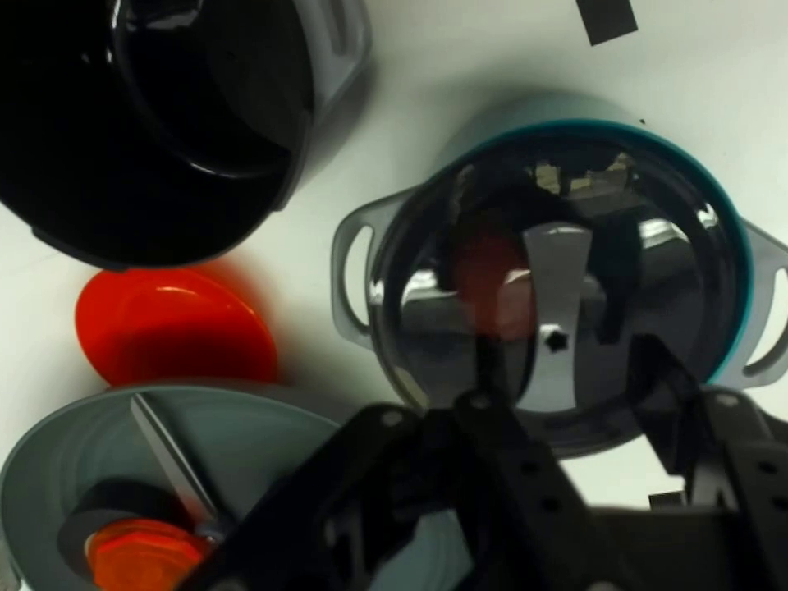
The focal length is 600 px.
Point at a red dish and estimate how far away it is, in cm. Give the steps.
Position in the image: (169, 329)
Endpoints: (75, 327), (267, 322)
Apparent size = sqrt((267 - 75)**2 + (327 - 322)**2) = 192 px
Actual size ~ 9.1 cm
Distance from the camera = focal length * actual size / apparent size = 600 * 9.1 / 192 = 28.4 cm
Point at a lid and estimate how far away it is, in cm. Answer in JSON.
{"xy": [662, 288], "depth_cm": 17.4}
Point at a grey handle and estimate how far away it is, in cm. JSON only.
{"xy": [556, 321], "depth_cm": 17.5}
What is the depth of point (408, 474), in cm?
11.6
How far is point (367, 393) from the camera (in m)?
0.301
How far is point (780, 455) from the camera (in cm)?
10.1
